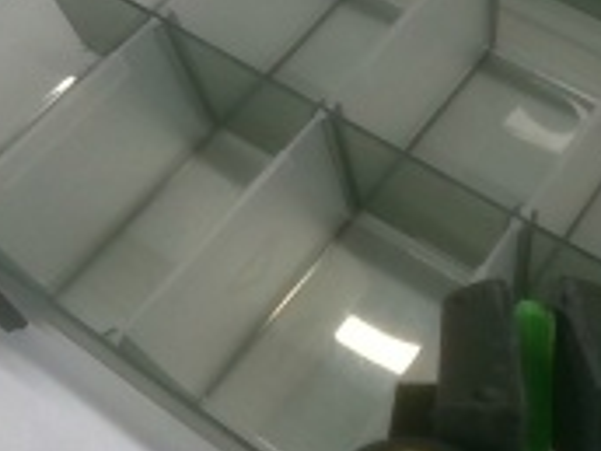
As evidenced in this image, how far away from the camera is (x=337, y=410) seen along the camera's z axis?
173 millimetres

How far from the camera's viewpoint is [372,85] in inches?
6.79

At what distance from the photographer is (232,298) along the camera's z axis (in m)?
0.17

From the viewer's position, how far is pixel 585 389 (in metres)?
0.08

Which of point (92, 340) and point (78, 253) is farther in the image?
point (78, 253)

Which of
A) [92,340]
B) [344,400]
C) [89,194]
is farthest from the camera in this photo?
[89,194]

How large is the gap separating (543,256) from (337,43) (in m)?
0.10

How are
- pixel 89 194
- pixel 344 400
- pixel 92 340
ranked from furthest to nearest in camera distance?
1. pixel 89 194
2. pixel 344 400
3. pixel 92 340

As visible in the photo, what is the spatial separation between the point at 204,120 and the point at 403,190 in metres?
0.07

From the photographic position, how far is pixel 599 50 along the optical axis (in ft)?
0.66

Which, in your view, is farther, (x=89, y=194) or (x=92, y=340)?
(x=89, y=194)

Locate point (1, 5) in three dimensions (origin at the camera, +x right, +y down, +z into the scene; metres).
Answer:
(-0.071, -0.053, 0.210)

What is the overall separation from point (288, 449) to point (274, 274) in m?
0.04

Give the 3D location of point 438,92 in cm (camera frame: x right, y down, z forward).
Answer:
(3.7, -3.5, 20.0)

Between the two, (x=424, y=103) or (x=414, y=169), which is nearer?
(x=414, y=169)

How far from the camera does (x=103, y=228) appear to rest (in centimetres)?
20.5

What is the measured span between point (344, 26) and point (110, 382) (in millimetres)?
118

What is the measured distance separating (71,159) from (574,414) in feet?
0.45

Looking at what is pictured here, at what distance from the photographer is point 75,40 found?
23.3 cm

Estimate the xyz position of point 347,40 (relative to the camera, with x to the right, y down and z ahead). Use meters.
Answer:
(0.015, -0.053, 0.226)

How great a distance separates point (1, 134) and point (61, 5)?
1.50 inches

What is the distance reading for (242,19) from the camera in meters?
0.21

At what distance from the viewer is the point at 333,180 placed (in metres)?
0.18
